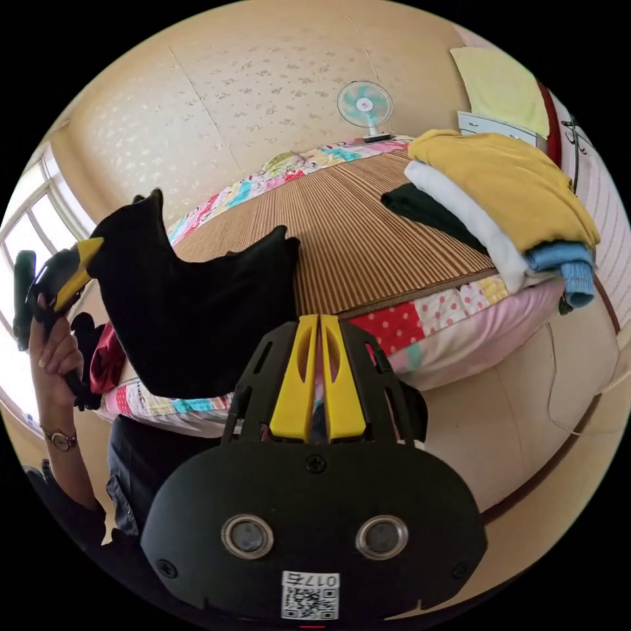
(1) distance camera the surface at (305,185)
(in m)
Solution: 0.61 meters.
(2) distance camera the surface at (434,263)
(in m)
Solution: 0.24 meters.
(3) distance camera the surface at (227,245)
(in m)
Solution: 0.52 meters.
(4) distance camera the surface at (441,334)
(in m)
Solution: 0.20 meters.
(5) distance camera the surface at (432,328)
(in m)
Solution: 0.21 meters.
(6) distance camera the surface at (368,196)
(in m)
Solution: 0.42 meters.
